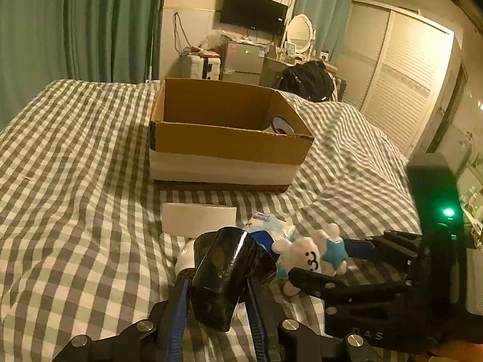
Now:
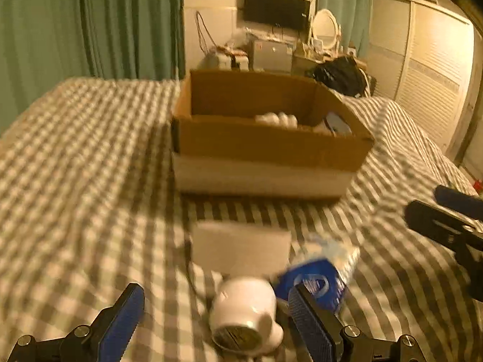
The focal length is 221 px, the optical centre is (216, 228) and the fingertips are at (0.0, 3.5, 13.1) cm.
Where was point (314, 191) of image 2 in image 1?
[263, 181]
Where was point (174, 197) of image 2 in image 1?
[148, 185]
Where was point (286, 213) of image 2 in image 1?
[239, 198]
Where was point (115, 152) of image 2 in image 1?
[100, 147]
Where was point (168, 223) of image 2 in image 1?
[144, 208]
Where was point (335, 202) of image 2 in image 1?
[282, 191]
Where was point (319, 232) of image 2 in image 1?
[266, 213]
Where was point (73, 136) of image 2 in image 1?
[65, 133]
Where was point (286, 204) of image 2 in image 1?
[240, 191]
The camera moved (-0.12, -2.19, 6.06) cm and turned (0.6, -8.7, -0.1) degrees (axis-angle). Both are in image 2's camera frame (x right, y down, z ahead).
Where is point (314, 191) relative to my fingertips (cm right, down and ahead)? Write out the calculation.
Same point in image 1: (263, 181)
Lens distortion: too large to triangulate
Estimated depth ≈ 23.5 cm
Right of the camera ≈ 11.3 cm
Down from the camera ≈ -4.2 cm
From the fingertips = (right, down, depth) - fingertips = (11.3, -4.2, 23.5) - (0.0, 3.5, 13.1) = (11.3, -7.7, 10.4) cm
Between the fingers? no
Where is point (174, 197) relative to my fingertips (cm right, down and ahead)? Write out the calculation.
Same point in image 1: (148, 185)
Lens distortion: too large to triangulate
Estimated depth ≈ 25.4 cm
Right of the camera = (x - centre x) * depth / focal length = (174 - 216) * 25.4 / 221 = -4.8 cm
Down from the camera = (y - centre y) * depth / focal length = (197 - 228) * 25.4 / 221 = -3.6 cm
From the fingertips = (right, down, depth) - fingertips = (-4.8, -3.6, 25.4) - (0.0, 3.5, 13.1) = (-4.8, -7.1, 12.3) cm
Between the fingers? no
